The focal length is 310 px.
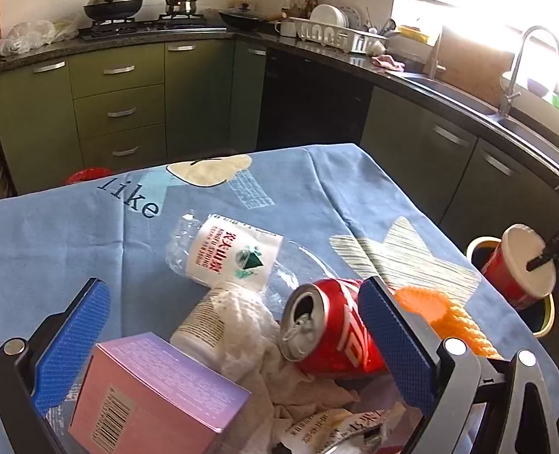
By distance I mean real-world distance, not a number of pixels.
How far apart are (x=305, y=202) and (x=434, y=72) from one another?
1131 mm

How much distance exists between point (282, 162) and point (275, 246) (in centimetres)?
20.4

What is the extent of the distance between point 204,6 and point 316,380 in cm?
197.9

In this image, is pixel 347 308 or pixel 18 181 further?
pixel 18 181

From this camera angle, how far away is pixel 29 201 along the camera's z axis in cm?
28.1

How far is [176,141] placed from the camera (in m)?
1.529

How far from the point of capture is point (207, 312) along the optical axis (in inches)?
8.20

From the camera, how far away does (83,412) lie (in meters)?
0.122

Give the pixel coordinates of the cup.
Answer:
(523, 268)

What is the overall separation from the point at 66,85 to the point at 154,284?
1.258 m

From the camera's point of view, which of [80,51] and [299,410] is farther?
[80,51]

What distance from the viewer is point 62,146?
3.700 ft

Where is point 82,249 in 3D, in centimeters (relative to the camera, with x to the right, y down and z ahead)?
(-20.1, 2.7, 26.8)

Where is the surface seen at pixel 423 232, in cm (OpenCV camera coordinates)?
(20.3, 1.2, 39.6)

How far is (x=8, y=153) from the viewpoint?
0.953m

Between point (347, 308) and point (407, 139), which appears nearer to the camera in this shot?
point (347, 308)

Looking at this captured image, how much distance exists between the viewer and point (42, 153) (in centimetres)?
107.2

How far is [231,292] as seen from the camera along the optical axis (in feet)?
0.674
